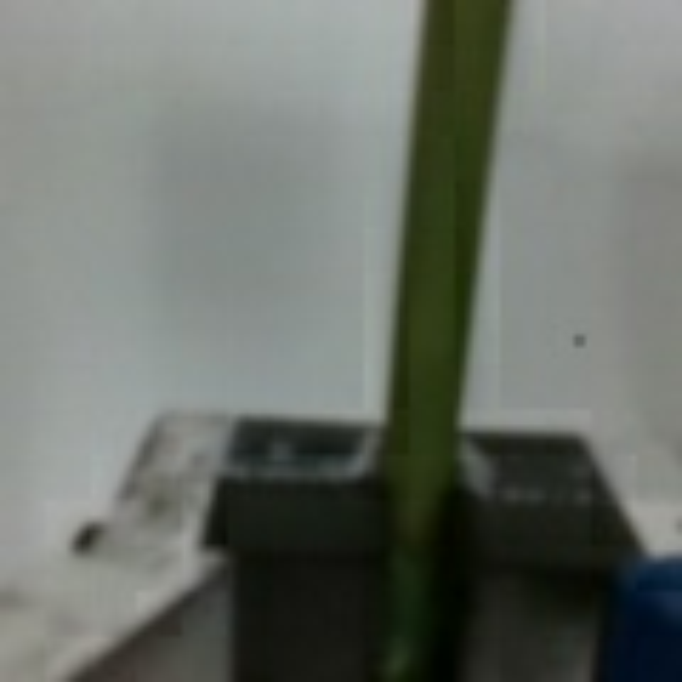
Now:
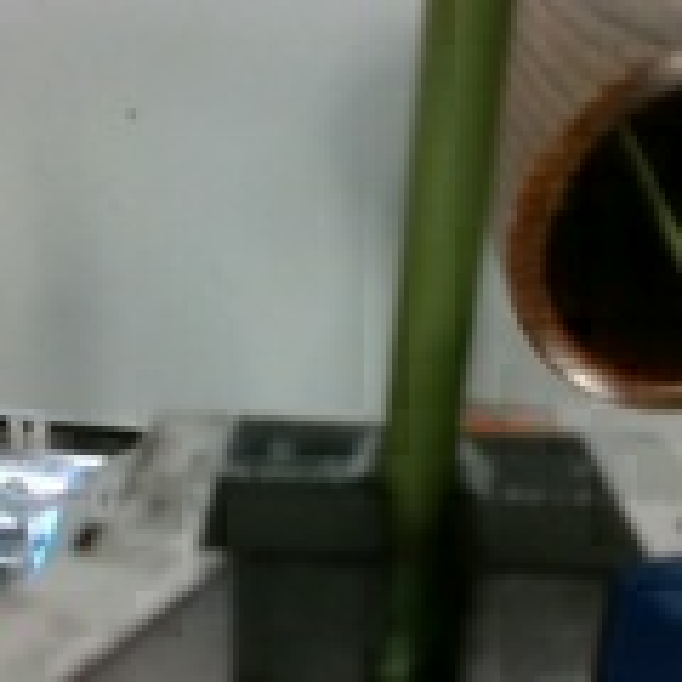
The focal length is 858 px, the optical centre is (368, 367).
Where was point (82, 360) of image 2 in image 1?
out of view
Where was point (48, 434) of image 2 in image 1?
out of view
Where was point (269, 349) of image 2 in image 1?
out of view
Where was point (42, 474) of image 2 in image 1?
out of view
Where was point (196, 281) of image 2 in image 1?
out of view
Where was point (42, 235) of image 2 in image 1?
out of view
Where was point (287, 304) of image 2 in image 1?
out of view
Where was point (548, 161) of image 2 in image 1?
out of view
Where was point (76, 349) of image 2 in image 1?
out of view
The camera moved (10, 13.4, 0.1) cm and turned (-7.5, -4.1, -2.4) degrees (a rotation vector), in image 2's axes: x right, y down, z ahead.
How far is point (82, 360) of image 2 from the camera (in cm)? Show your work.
Same point in image 1: out of view, so can't triangulate
Depth by eye ≈ 38.0 cm
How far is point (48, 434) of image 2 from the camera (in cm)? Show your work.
Same point in image 1: out of view, so can't triangulate
Depth by eye ≈ 55.5 cm
